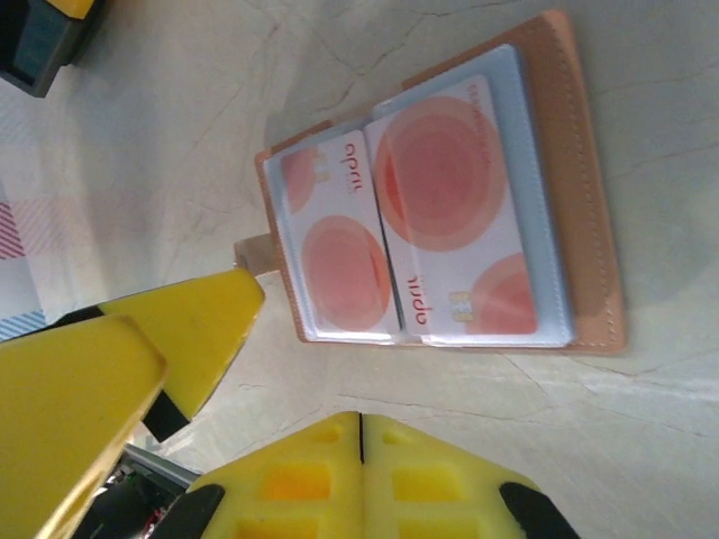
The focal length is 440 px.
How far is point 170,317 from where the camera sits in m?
0.169

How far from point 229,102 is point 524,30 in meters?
0.165

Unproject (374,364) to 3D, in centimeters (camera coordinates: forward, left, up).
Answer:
(21.5, -1.0, -4.5)

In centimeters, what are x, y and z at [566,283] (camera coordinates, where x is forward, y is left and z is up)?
(13.8, -6.7, -0.4)

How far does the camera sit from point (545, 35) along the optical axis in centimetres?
12.8

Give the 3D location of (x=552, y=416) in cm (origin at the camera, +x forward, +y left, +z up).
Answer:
(16.1, -7.3, -5.3)

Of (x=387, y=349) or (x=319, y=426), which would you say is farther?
(x=387, y=349)

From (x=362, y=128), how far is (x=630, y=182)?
0.095 metres

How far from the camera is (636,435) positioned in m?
0.143

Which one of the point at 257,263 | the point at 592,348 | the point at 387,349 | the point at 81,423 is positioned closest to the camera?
the point at 81,423

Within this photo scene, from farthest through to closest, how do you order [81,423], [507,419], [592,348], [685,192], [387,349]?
[387,349] > [507,419] > [592,348] > [685,192] > [81,423]

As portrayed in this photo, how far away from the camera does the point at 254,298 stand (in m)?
0.169

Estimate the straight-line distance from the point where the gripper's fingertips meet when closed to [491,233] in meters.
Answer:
0.084

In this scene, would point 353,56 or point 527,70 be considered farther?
point 353,56

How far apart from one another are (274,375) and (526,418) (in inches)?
6.25

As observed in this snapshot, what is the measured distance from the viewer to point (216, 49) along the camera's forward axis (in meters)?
0.240

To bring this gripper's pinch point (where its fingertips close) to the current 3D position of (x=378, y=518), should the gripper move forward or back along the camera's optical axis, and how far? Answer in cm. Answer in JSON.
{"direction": "back", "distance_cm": 3.6}

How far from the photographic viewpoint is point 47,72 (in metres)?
0.333

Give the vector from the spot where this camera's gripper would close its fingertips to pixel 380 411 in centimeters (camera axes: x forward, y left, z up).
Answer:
(12.8, -1.2, -3.5)

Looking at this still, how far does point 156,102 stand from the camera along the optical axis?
0.968 feet

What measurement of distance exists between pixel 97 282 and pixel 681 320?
1.612 ft

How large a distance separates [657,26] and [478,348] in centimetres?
11.7

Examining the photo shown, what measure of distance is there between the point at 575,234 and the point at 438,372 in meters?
0.084

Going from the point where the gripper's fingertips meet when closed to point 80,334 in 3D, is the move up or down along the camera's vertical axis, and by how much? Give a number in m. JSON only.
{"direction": "up", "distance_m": 0.024}

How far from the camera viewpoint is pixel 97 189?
401 mm

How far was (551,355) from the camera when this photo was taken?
0.156 meters

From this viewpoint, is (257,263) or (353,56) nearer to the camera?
(353,56)
